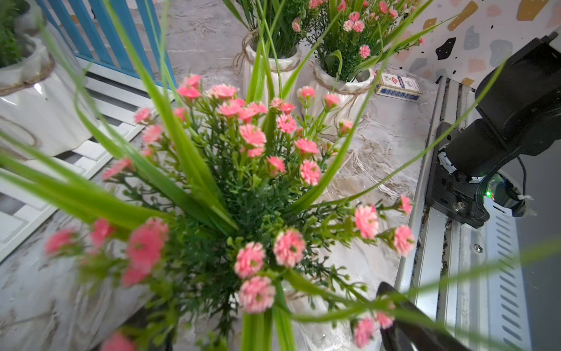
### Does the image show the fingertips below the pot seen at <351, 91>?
Yes.

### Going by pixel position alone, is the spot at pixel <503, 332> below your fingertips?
Yes.

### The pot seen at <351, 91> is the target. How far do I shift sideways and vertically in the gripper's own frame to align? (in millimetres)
To center the pot seen at <351, 91> on the tool axis, the gripper moves 100 millimetres to the right and 70 millimetres up.

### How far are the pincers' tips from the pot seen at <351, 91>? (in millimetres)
The pot seen at <351, 91> is located 255 millimetres from the end effector's fingertips.

